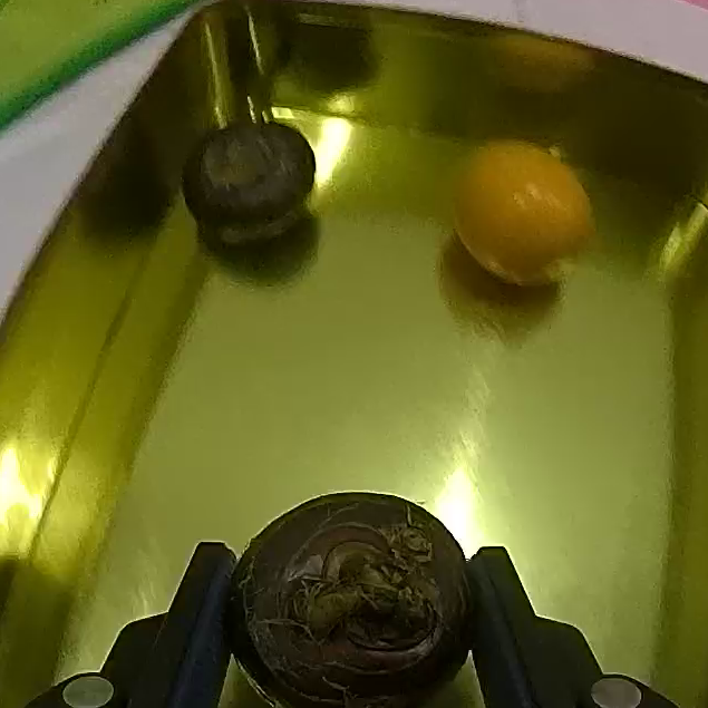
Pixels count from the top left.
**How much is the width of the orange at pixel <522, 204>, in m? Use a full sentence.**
The span of the orange at pixel <522, 204> from edge to edge is 0.036 m.

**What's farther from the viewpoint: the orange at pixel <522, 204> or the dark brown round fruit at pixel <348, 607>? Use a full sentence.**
Of the orange at pixel <522, 204> and the dark brown round fruit at pixel <348, 607>, the one farther from the camera is the orange.

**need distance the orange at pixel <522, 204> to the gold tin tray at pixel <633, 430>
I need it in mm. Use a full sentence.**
Measured point to point, the orange at pixel <522, 204> and the gold tin tray at pixel <633, 430> are 66 mm apart.

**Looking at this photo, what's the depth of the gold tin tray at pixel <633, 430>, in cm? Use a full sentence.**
Relative to the camera, the gold tin tray at pixel <633, 430> sits at a depth of 17.0 cm.

